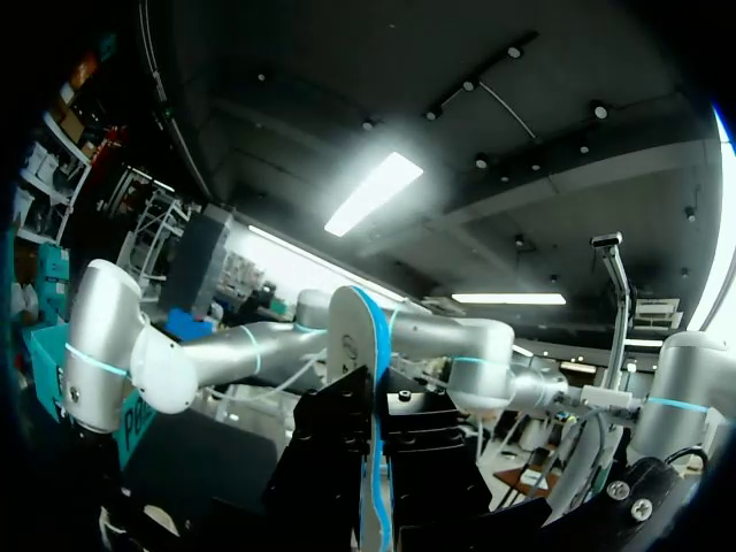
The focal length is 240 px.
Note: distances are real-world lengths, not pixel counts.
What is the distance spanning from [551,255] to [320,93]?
140.42 inches

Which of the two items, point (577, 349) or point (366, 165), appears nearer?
point (366, 165)

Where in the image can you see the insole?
[354, 331]

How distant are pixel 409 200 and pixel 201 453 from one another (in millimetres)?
3228

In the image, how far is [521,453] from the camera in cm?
285.1

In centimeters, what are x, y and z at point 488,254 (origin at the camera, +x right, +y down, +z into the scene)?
(167.7, -42.4, 332.2)

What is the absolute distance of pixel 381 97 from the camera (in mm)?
1761

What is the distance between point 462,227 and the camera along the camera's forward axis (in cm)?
303.2

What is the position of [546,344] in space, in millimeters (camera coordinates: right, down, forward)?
(4063, 1446, 4581)

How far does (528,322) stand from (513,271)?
1939 mm

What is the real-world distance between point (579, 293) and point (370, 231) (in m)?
3.985

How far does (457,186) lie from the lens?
252.7 cm

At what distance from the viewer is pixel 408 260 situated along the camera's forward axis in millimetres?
4629

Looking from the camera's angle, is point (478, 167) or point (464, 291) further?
point (464, 291)

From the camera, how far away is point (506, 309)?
4.605 m

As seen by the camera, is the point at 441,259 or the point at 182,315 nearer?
the point at 182,315

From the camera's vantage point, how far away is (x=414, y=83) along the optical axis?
4.971ft

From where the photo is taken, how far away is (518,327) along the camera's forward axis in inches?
189.55
